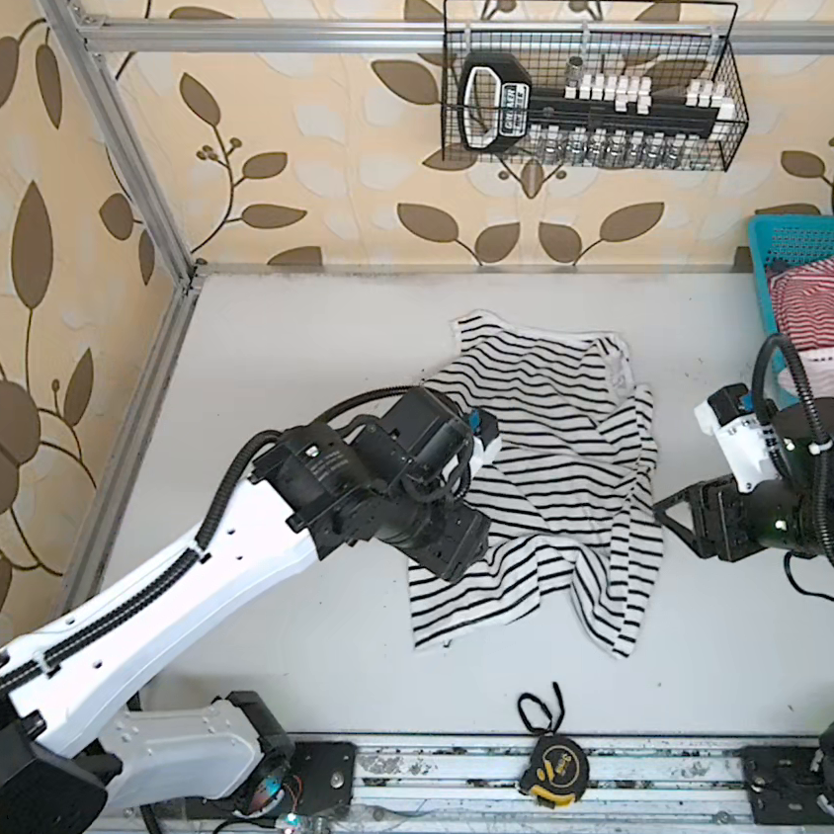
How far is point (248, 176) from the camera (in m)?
1.126
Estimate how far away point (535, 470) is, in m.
0.991
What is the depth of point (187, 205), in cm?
117.5
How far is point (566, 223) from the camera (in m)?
1.204
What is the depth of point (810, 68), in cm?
97.9
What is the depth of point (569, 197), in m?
1.155
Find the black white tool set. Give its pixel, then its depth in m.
(592, 120), 0.849 m
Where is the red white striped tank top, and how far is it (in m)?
(821, 306), 1.073 m
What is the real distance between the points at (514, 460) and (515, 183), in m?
0.432
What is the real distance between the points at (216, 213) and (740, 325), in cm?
85.3
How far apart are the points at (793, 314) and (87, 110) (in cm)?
104.0
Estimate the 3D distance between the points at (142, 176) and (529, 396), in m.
0.669
